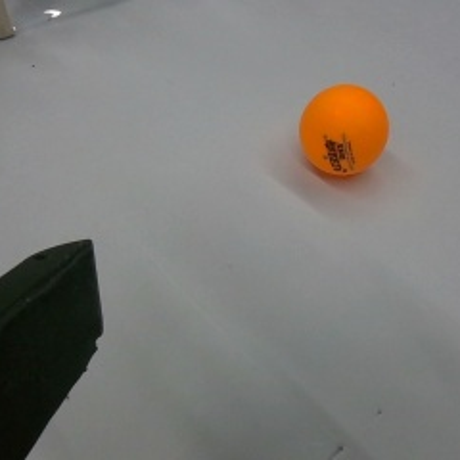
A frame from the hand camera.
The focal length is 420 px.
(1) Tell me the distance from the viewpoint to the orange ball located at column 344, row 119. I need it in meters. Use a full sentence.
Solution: As far as I can tell, the orange ball located at column 344, row 119 is 0.173 m from the camera.
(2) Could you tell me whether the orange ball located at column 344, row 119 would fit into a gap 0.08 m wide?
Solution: Yes.
